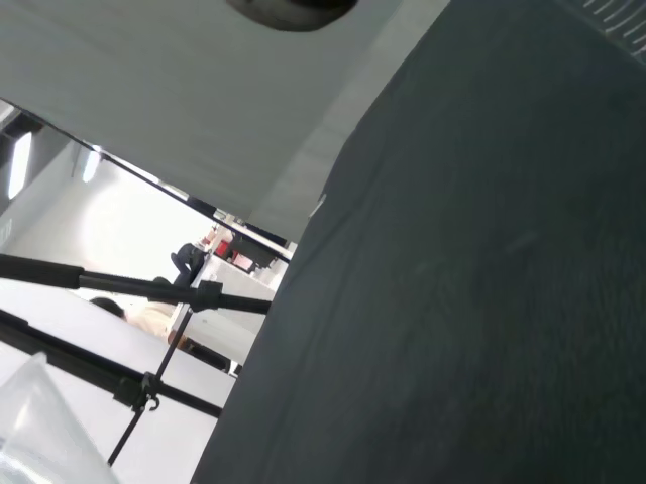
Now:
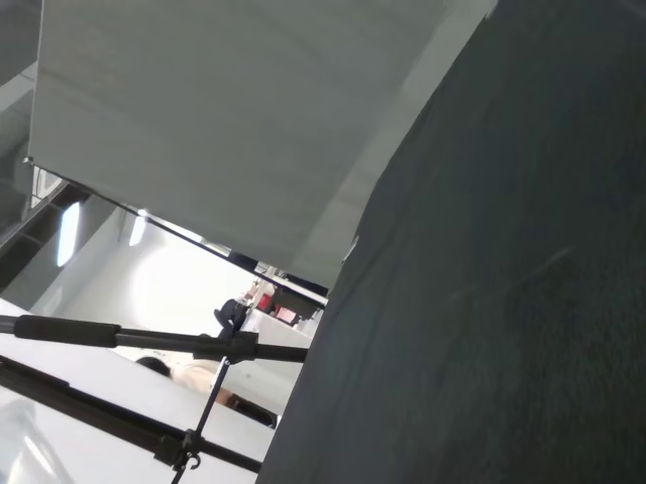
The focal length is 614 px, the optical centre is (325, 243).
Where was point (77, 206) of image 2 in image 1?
[29, 136]
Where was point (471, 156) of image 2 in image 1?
[445, 130]
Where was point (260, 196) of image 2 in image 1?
[227, 144]
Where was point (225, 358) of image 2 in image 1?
[188, 305]
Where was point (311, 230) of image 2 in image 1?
[276, 182]
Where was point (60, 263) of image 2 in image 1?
[10, 195]
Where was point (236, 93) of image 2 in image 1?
[208, 36]
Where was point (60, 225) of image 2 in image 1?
[11, 155]
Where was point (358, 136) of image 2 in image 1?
[330, 91]
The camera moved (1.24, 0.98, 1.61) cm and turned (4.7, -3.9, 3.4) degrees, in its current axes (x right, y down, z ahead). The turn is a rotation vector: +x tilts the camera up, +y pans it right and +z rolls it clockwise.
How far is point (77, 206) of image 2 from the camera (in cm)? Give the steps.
Same point in image 1: (29, 136)
Lens distortion: small
With the camera's turn undone = (29, 136) rotated by (-4.7, 3.9, -3.4) degrees = (77, 205)
Parallax in y = 205 - 206 = -1 px, too small to triangulate
Depth by eye ~ 682.2 cm
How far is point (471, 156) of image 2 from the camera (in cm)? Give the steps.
Same point in image 1: (445, 130)
Lens distortion: small
With the camera's turn undone = (445, 130) rotated by (-4.7, 3.9, -3.4) degrees = (482, 172)
Parallax in y = 172 - 156 = 16 px
Pixels from centre = 172 - 243 = -71 px
Depth = (focal length * move down - pixels from centre * move ahead) / parallax = (614 * 0.98 - (-71) * 1.61) / 16 = (601.72 - (-114.31)) / 16 = 716.03 / 16 = 44.8 cm
